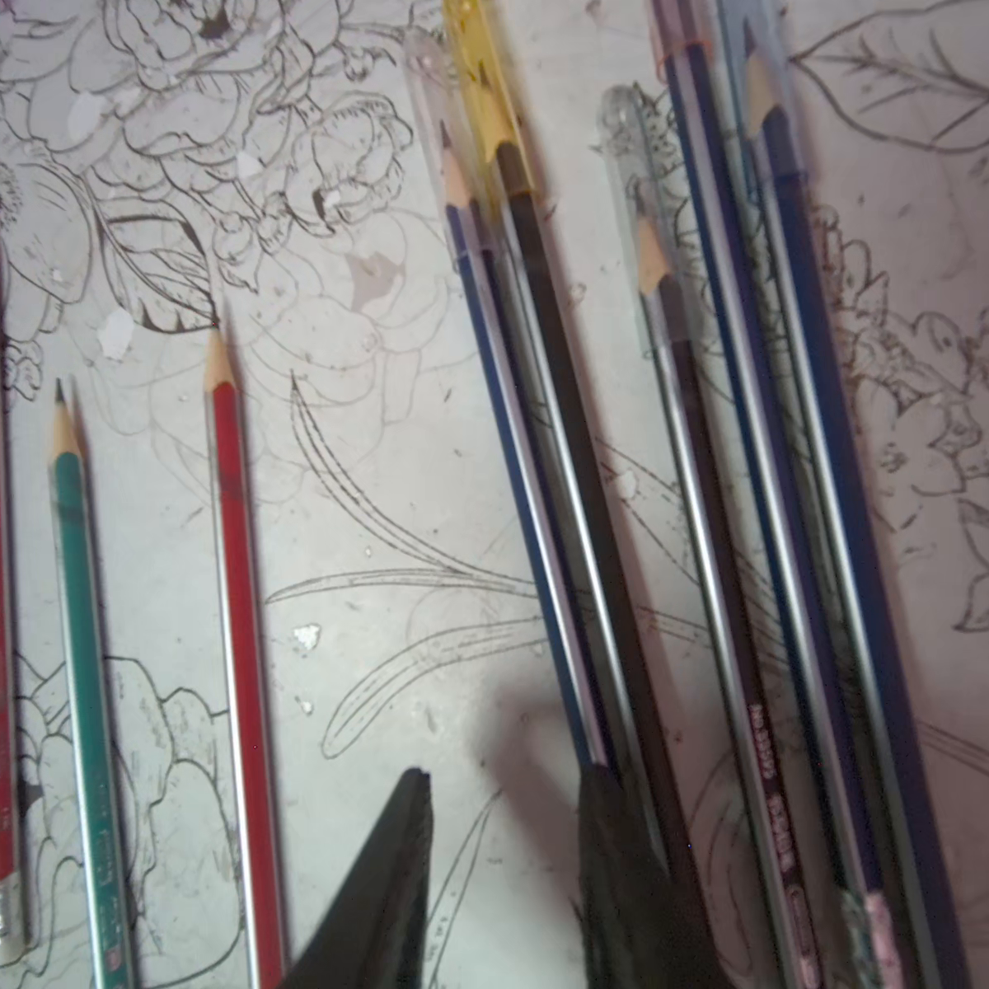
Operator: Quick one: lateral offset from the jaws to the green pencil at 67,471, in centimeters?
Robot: left 10.8 cm
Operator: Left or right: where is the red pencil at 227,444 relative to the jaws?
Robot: left
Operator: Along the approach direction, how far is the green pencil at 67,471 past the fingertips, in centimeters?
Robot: about 6.0 cm
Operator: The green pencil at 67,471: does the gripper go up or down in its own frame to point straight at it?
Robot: up
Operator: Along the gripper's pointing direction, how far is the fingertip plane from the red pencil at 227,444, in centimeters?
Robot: about 5.2 cm
